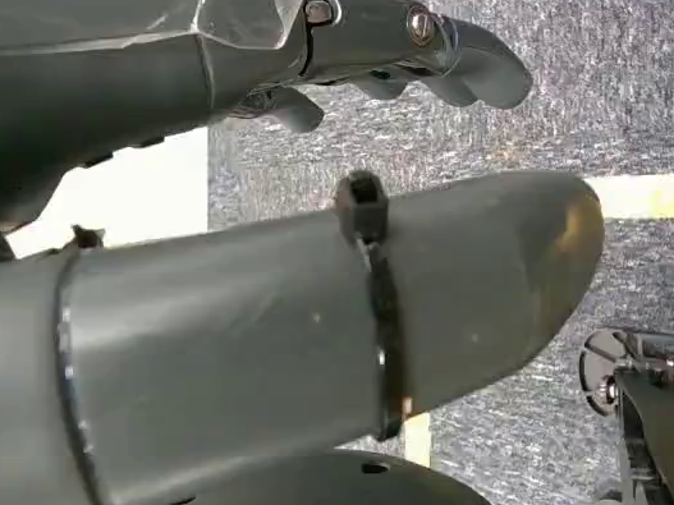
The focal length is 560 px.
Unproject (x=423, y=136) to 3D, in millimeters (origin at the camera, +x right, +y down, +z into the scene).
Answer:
(125, -166, 781)

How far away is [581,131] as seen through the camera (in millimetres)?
607

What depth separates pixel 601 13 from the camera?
1.913 feet

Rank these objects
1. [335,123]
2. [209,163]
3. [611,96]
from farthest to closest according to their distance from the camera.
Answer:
[209,163] > [335,123] > [611,96]

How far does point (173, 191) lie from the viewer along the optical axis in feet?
4.179

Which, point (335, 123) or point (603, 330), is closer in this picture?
point (603, 330)

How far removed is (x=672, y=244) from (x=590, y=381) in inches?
6.81

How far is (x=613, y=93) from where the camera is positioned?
0.577 m

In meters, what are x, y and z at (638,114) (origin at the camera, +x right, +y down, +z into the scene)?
(0.319, -0.146, 0.558)

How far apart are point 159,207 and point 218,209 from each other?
0.148 meters

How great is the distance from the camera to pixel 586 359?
1.968 ft

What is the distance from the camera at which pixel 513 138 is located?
67.2 centimetres

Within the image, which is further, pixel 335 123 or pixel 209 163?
pixel 209 163

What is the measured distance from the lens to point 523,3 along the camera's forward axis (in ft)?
2.147

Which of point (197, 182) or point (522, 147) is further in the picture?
point (197, 182)

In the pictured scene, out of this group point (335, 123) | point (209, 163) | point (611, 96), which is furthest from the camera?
point (209, 163)

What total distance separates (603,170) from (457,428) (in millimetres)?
391

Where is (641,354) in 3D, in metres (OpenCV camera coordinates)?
(0.312, 0.105, 0.549)

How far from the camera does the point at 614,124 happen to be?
1.894ft

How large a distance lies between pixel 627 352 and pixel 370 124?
496 millimetres

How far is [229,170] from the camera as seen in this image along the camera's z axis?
1.168m

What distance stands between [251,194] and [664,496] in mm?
941

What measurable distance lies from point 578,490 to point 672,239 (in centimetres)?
30.9
